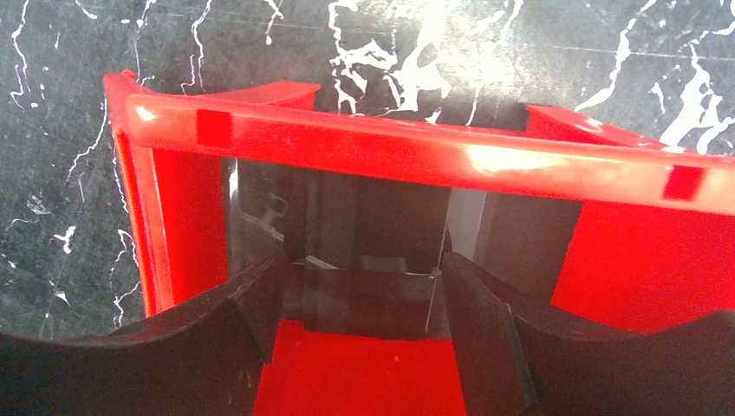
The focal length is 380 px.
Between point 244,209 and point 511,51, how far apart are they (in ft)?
0.401

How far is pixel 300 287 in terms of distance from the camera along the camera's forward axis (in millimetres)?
173

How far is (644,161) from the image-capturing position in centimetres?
6.8

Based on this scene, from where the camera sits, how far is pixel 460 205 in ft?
0.511

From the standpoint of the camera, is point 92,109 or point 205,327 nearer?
point 205,327

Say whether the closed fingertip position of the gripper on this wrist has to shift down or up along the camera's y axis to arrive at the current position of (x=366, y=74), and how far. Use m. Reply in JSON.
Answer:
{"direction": "up", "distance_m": 0.070}

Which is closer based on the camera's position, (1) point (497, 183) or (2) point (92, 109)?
(1) point (497, 183)

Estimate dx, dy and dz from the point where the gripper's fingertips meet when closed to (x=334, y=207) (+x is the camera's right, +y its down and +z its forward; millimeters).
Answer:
(-12, -21, 9)

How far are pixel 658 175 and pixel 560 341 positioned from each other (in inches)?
1.44

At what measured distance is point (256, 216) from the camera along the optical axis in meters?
0.163

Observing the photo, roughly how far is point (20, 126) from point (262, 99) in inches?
4.88

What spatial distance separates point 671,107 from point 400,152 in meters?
0.129

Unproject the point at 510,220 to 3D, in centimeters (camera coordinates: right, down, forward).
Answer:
(6.0, 0.4, 15.8)

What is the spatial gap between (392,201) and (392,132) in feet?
0.287

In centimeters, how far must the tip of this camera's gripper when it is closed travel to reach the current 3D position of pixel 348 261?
2.0

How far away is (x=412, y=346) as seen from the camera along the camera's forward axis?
0.175 meters

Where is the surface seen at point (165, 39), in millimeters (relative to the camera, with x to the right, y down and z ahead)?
(-76, -64, 138)

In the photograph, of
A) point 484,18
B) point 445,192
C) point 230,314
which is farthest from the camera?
point 445,192

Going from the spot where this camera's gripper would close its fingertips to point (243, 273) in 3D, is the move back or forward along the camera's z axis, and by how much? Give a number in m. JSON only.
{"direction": "back", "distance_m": 0.030}

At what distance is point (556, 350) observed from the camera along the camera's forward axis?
0.062 metres

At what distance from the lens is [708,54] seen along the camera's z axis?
0.131m

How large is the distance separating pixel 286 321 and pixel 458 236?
0.090 metres

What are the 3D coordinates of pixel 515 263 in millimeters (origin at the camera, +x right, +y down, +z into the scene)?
(65, 23, 166)

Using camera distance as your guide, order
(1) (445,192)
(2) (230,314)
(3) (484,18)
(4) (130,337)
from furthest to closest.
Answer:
(1) (445,192), (3) (484,18), (2) (230,314), (4) (130,337)

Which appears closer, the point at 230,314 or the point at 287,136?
the point at 287,136

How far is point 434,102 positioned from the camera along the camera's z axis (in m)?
0.142

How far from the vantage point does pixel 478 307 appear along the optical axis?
102 millimetres
